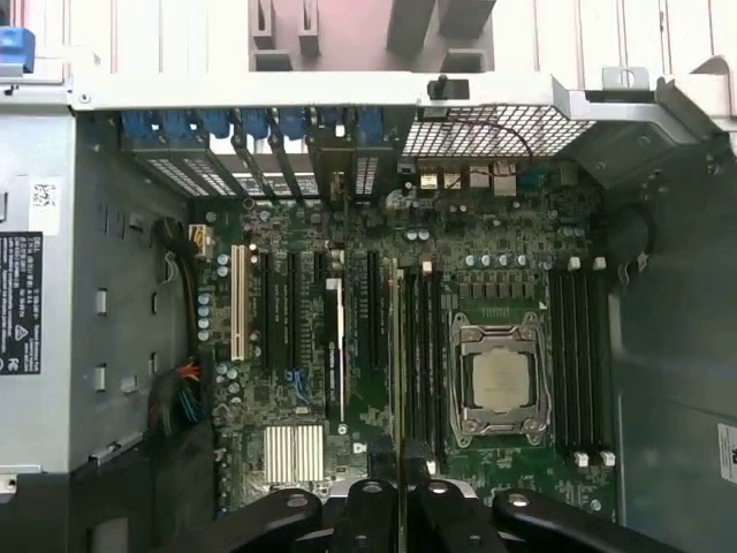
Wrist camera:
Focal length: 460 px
Q: How far off is the socket located at 498,381 from whoever took this picture?
A: 34.7 cm.
Q: Please estimate how far the spot at 358,535 lies from the spot at 213,269.
A: 29.2 cm.
Q: So how far is the spot at 156,502 from the socket located at 498,381?
A: 24.1 cm.
Q: does the spot at 440,160 exceed 10 cm in distance from the camera
Return a boolean.
A: True
